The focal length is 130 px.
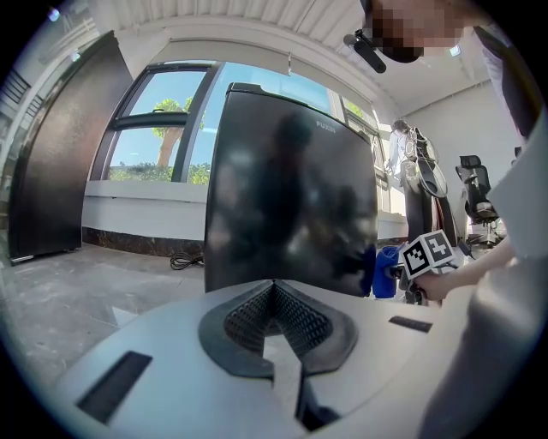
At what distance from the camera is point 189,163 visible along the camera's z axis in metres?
0.86

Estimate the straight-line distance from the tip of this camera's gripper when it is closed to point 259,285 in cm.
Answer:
2.2

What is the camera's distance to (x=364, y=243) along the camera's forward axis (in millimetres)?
266

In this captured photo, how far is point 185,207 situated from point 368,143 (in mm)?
803

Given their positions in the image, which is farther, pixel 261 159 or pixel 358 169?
pixel 358 169

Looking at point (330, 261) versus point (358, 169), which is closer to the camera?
point (330, 261)

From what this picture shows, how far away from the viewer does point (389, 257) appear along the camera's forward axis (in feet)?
0.88

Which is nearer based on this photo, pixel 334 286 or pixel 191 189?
pixel 334 286

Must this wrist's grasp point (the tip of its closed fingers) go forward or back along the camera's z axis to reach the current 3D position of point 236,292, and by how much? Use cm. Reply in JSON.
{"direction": "back", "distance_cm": 2.7}

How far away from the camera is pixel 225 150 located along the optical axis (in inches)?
6.99

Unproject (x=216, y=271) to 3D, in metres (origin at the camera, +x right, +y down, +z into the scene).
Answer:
(-0.081, 0.079, 0.170)

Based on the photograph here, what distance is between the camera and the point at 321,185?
226 millimetres

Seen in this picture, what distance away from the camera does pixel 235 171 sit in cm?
18.1

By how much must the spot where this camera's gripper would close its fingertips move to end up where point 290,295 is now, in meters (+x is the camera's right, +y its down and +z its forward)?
(0.005, 0.004, -0.024)

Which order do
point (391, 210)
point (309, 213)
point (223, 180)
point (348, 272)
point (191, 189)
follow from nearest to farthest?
point (223, 180) → point (309, 213) → point (348, 272) → point (191, 189) → point (391, 210)

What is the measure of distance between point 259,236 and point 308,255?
9.3 centimetres

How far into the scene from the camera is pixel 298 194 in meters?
0.21

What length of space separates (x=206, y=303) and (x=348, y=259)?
27.3cm

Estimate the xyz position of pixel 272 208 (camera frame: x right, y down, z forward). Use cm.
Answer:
(0.0, -1.2, 19.7)

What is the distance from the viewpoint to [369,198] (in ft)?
0.92

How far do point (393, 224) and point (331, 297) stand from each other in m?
1.80

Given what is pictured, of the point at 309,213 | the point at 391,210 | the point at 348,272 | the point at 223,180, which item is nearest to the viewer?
the point at 223,180

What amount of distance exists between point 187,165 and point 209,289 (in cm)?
100.1

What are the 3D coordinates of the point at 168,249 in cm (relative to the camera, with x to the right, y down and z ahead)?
(-53.7, 16.6, 55.2)

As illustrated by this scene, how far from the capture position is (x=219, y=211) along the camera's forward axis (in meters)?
0.17

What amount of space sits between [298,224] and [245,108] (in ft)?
0.73

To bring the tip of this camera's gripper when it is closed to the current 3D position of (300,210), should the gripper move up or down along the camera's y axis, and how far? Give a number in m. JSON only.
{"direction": "up", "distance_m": 0.064}
